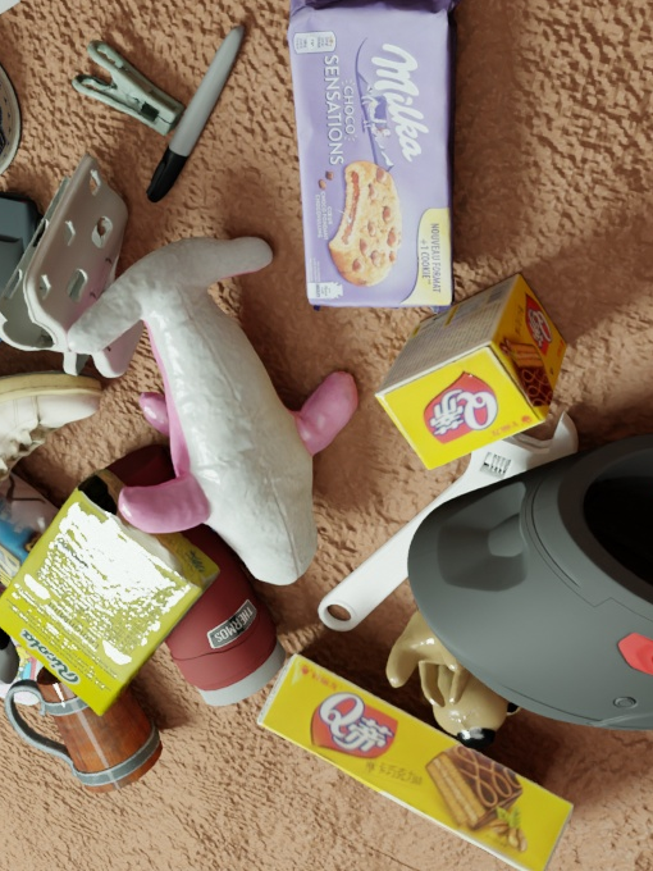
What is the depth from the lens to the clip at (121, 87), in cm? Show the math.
Edge pixels: (77, 74), (175, 126)
Physical span parallel to the image plane ≈ 7.3 cm
Apparent span = √((175 − 77)² + (126 − 74)²) = 111 px
Focal length ≈ 1170 px
Distance = focal length × physical span / apparent span = 1170 × 7.3 / 111 = 76.9 cm
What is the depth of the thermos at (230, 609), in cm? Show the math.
Edge pixels: (120, 457), (254, 693)
Physical span parallel to the image plane ≈ 21.5 cm
Apparent span = √((254 − 120)² + (693 − 457)²) = 271 px
Distance = focal length × physical span / apparent span = 1170 × 21.5 / 271 = 92.8 cm
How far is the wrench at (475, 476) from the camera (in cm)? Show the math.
Edge pixels: (319, 616), (568, 417)
Physical span parallel to the image plane ≈ 23.1 cm
Apparent span = √((568 − 319)² + (616 − 417)²) = 319 px
Distance = focal length × physical span / apparent span = 1170 × 23.1 / 319 = 84.7 cm
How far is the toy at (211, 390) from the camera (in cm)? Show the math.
Edge pixels: (259, 237), (259, 581)
Physical span parallel to the image plane ≈ 24.4 cm
Apparent span = 581 − 237 = 344 px
Distance = focal length × physical span / apparent span = 1170 × 24.4 / 344 = 83.0 cm
